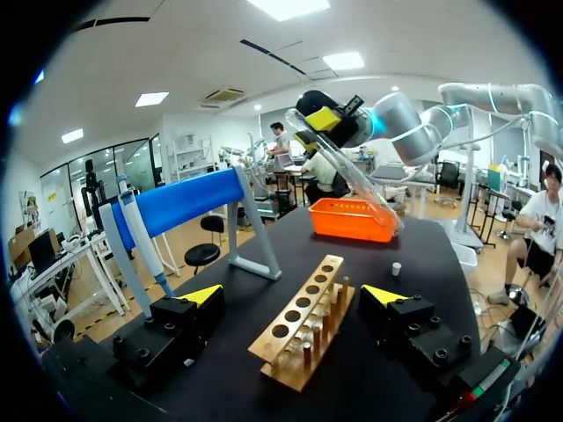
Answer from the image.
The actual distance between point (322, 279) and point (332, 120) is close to 248 mm.
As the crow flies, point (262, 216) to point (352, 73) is 3339 mm.
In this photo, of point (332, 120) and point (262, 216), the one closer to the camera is point (332, 120).
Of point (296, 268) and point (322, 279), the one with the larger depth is point (296, 268).
